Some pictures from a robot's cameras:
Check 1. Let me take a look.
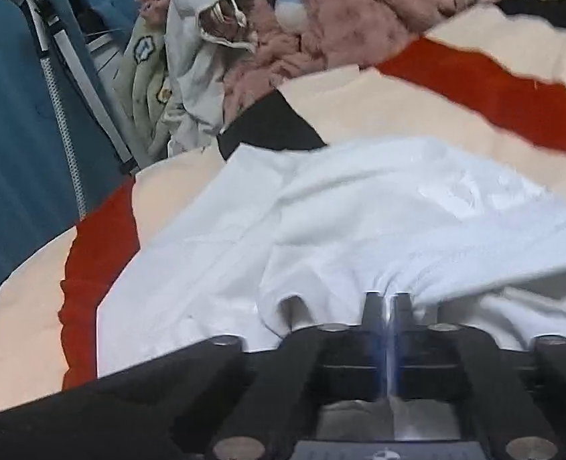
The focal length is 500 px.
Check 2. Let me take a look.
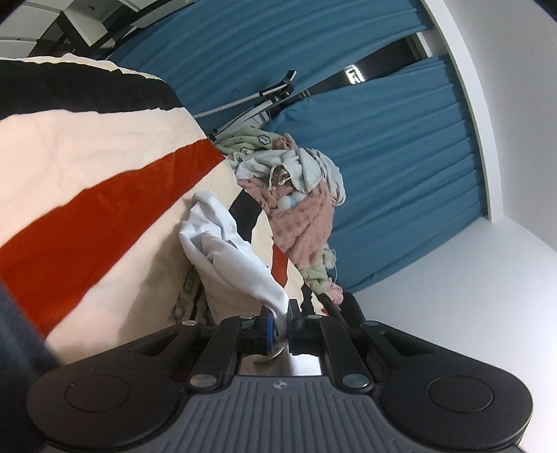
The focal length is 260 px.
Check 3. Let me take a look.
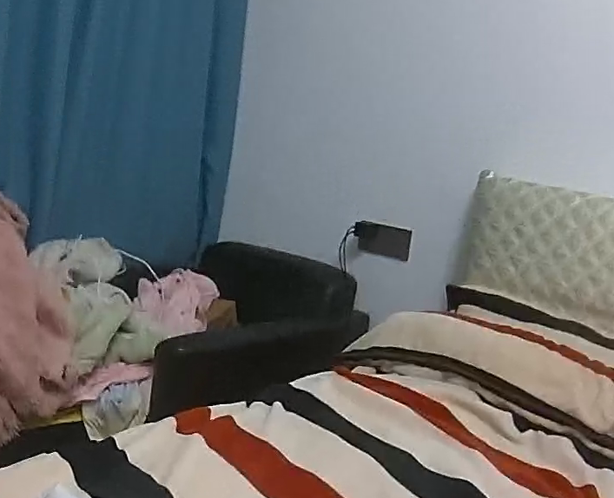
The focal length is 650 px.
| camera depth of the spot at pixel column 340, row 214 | 200.9 cm |
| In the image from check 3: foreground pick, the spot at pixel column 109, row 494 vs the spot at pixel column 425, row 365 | The spot at pixel column 109, row 494 |
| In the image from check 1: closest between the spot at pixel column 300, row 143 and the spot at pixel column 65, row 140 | The spot at pixel column 300, row 143 |
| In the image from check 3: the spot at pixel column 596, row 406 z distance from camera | 109.2 cm |
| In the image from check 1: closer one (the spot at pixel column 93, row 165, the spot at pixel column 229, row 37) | The spot at pixel column 229, row 37 |
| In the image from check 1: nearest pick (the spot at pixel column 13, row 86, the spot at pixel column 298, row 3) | The spot at pixel column 298, row 3 |
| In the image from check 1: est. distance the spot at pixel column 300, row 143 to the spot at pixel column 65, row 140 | 97.7 cm |
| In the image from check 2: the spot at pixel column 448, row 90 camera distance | 152.3 cm |
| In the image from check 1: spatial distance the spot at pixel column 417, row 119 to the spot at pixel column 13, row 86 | 133.5 cm |
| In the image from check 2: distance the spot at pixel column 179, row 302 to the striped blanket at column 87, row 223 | 15.2 cm |
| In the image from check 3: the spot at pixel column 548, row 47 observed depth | 156.5 cm |
